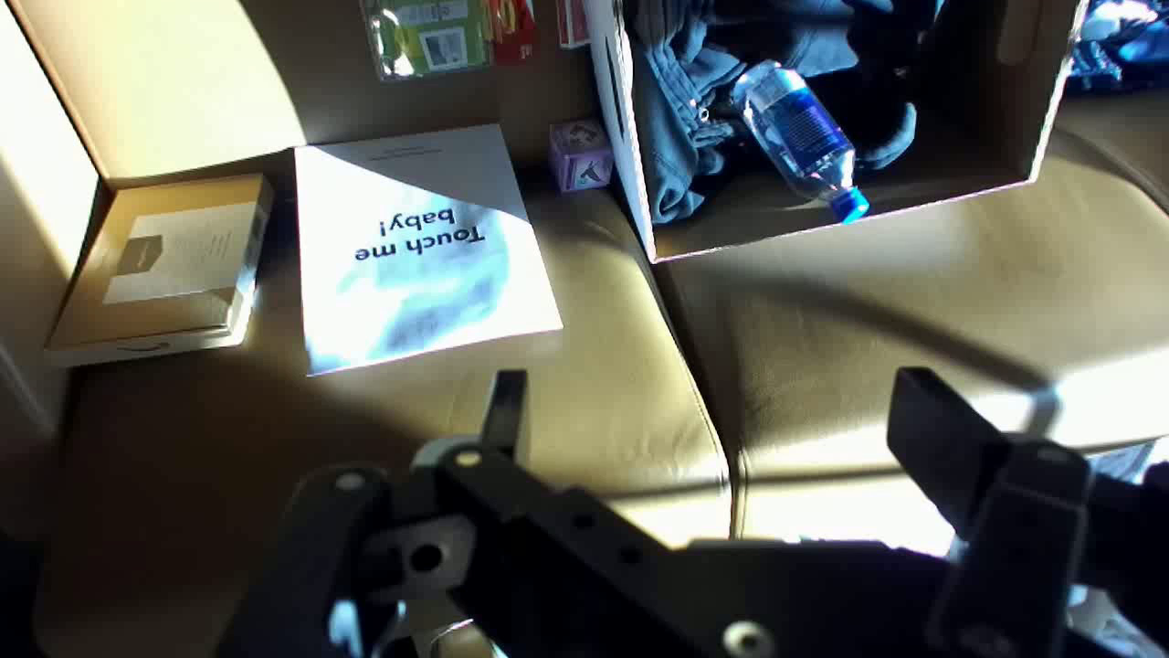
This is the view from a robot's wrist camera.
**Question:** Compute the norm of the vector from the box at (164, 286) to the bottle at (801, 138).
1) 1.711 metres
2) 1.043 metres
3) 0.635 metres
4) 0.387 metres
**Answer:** 3

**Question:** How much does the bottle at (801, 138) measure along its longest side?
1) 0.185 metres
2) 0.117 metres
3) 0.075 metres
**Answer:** 1

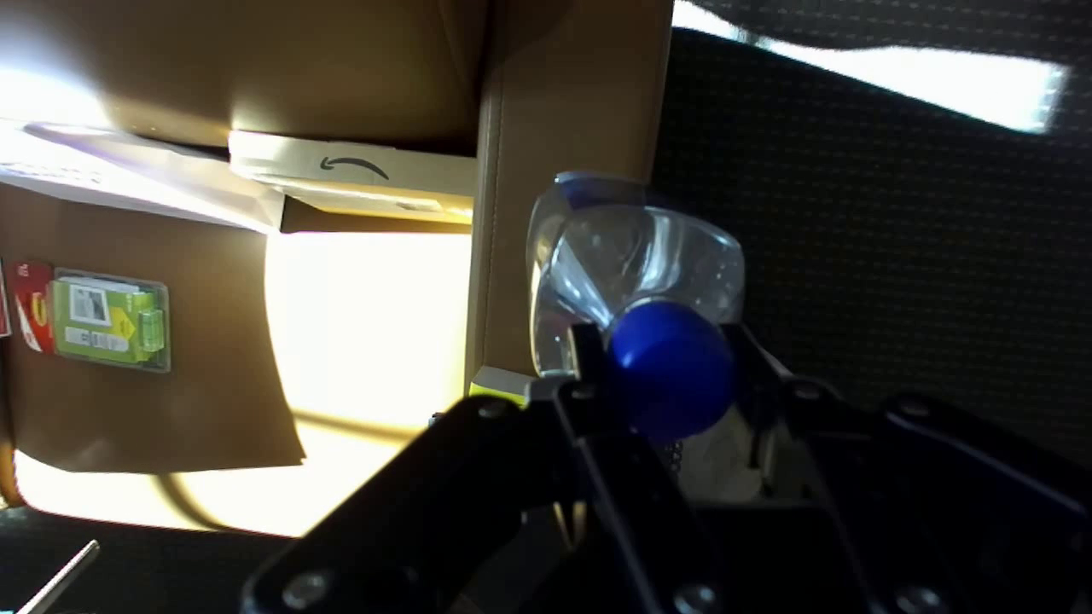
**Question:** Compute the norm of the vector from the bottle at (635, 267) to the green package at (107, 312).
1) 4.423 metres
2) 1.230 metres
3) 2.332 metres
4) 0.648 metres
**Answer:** 4

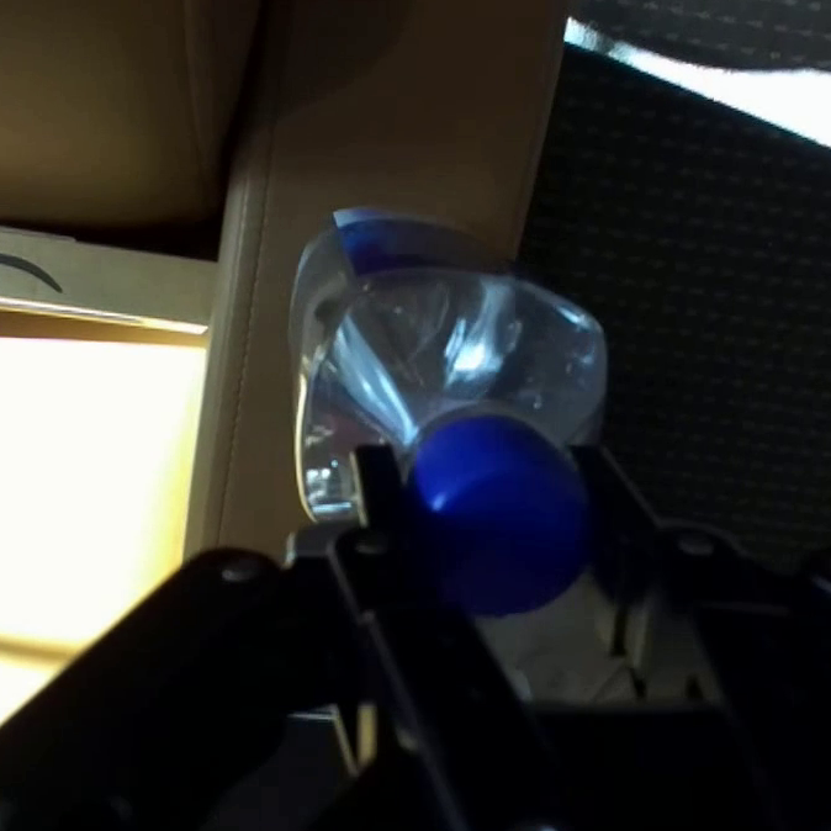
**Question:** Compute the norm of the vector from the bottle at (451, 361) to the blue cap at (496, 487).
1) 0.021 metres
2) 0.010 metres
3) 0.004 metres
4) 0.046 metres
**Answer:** 4

